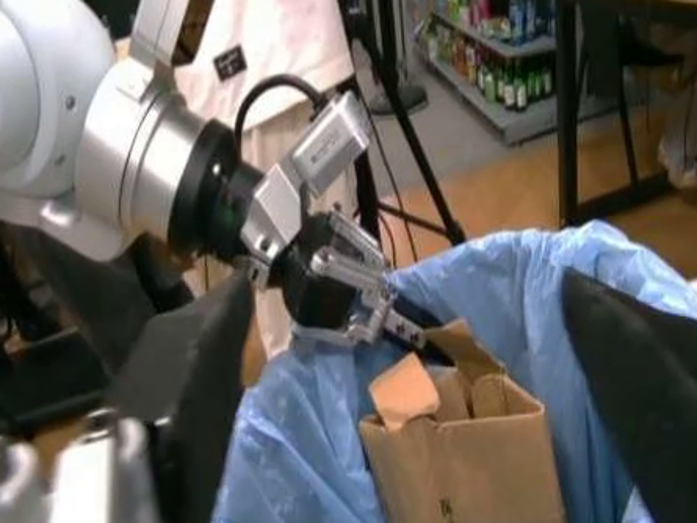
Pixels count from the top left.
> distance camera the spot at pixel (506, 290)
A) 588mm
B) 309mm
B
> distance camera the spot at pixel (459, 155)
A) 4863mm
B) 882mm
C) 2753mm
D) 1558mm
C
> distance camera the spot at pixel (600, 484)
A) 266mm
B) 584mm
A
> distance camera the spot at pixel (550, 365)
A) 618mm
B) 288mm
B
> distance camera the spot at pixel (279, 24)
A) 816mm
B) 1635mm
A
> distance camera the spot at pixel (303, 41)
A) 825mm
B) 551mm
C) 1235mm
A
